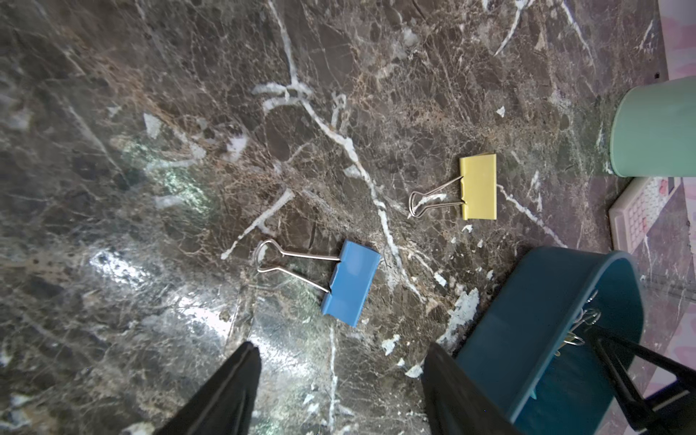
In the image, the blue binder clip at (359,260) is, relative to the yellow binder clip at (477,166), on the left.
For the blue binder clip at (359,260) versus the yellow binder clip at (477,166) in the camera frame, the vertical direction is down.
